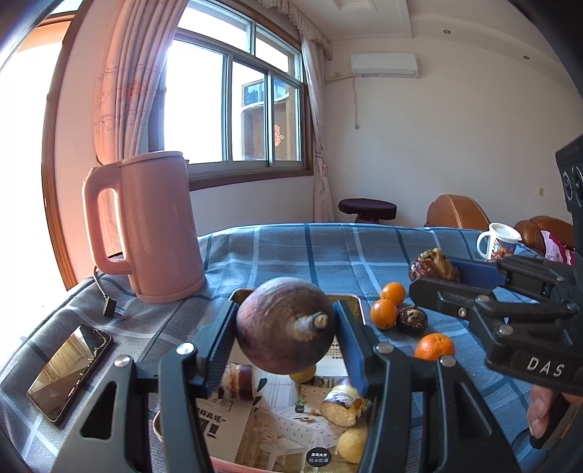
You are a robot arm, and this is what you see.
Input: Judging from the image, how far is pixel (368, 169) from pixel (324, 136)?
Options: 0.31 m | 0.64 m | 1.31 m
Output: 0.64 m
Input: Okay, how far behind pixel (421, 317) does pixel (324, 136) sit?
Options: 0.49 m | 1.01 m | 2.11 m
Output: 2.11 m
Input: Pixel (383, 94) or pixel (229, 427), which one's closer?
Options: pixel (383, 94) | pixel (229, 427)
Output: pixel (229, 427)
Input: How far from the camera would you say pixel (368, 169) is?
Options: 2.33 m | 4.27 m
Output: 2.33 m
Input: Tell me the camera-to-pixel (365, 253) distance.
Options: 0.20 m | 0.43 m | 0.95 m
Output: 0.43 m
